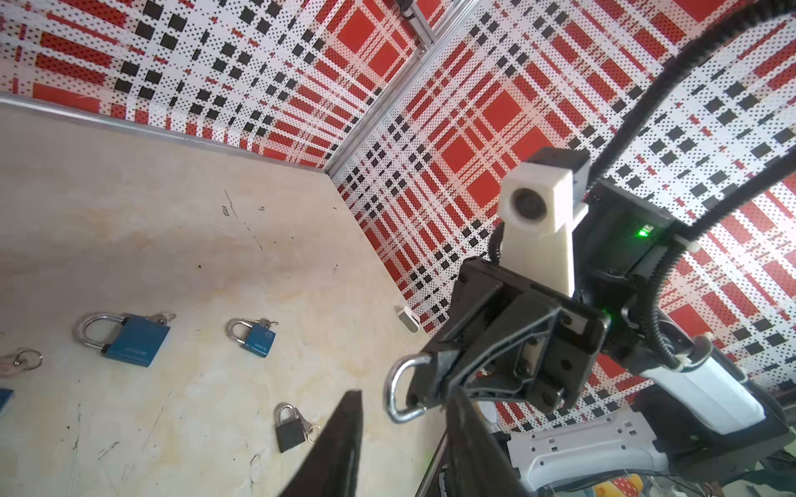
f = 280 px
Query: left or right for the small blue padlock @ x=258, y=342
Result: left
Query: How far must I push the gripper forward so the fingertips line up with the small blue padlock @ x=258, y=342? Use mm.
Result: 239
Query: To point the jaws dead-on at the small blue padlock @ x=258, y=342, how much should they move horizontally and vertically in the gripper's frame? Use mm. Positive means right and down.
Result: -203, 205
